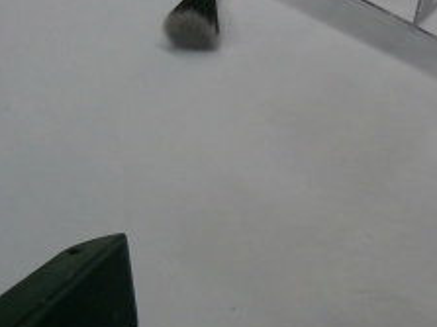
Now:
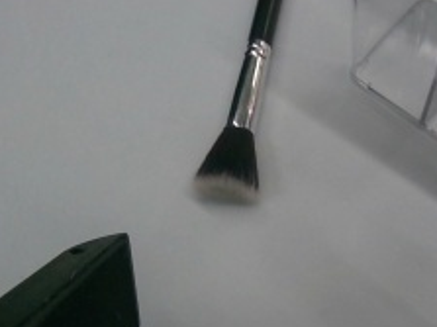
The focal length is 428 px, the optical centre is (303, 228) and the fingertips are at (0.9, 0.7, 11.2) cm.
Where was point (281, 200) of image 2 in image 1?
[238, 48]
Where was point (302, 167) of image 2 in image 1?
[255, 23]
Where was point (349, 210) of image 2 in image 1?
[293, 51]
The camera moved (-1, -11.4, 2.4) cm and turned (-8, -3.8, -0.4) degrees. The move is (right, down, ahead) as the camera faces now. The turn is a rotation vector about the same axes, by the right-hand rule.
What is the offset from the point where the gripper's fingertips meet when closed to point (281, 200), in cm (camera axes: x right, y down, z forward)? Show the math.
Match in image 1: (238, 48)
Lens distortion: small
Without the rotation = (238, 48) rotated by (8, 3.8, 0.4) degrees = (265, -26)
Disparity in y = -26 − 200 = -226 px
Pixels from centre = -26 − 228 = -254 px
Depth = (focal length × move down − pixels from centre × move ahead) / disparity = (428 × (-11.4) − (-254) × 2.4) / (-226) = (-4879.2 − (-609.6)) / (-226) = -4269.6 / (-226) = 18.9 cm
Right of the camera = (x − centre x) × depth / focal length = (281 − 303) × 18.9 / 428 = -1.0 cm
Down from the camera = (y − centre y) × depth / focal length = (200 − 228) × 18.9 / 428 = -1.2 cm
Offset = (right, down, depth) − fingertips = (-1.0, -1.2, 18.9) − (0.9, 0.7, 11.2) = (-1.9, -1.9, 7.7) cm
If I closed now, would that point be between the fingertips? no
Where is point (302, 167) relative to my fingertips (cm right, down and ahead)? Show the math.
Match in image 1: (255, 23)
Lens distortion: small
Without the rotation = (255, 23) rotated by (8, 3.8, 0.4) degrees = (283, -55)
Disparity in y = -55 − 167 = -222 px
Pixels from centre = -55 − 228 = -283 px
Depth = (focal length × move down − pixels from centre × move ahead) / disparity = (428 × (-11.4) − (-283) × 2.4) / (-222) = (-4879.2 − (-679.2)) / (-222) = -4200 / (-222) = 18.9 cm
Right of the camera = (x − centre x) × depth / focal length = (302 − 303) × 18.9 / 428 = 0.0 cm
Down from the camera = (y − centre y) × depth / focal length = (167 − 228) × 18.9 / 428 = -2.7 cm
Offset = (right, down, depth) − fingertips = (0.0, -2.7, 18.9) − (0.9, 0.7, 11.2) = (-0.9, -3.4, 7.7) cm
If I closed now, would that point be between the fingertips? no
